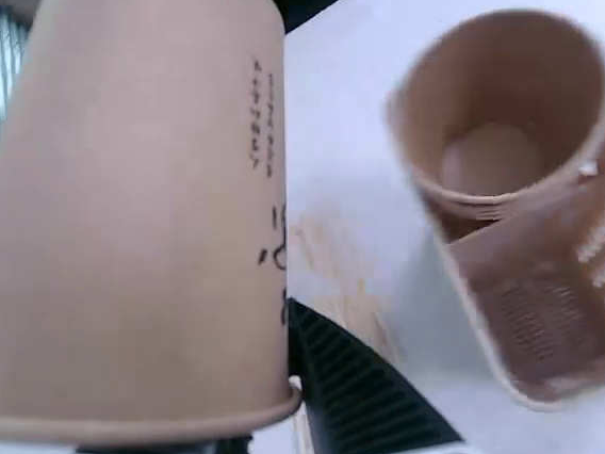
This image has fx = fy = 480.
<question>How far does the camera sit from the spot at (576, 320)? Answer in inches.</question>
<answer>Maybe 11.4in.</answer>
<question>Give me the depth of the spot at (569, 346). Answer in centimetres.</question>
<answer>29.0cm or so.</answer>
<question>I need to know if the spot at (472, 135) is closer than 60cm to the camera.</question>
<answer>yes</answer>
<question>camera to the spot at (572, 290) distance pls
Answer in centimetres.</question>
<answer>It's 29.2cm away.</answer>
